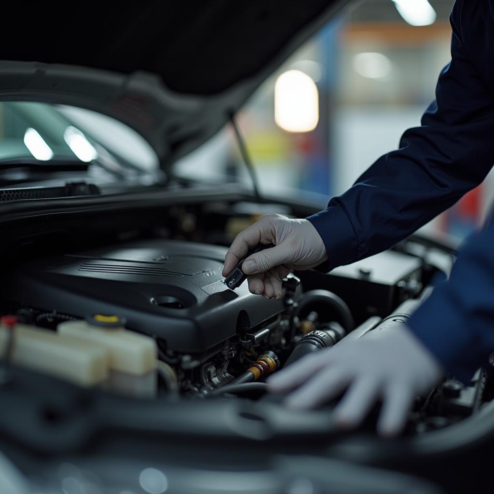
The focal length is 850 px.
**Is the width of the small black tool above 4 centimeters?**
no

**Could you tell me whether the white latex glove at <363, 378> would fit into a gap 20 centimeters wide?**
yes

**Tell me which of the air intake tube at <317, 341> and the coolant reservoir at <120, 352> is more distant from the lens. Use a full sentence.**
Given the air intake tube at <317, 341> and the coolant reservoir at <120, 352>, the farther one from the lens is the air intake tube.

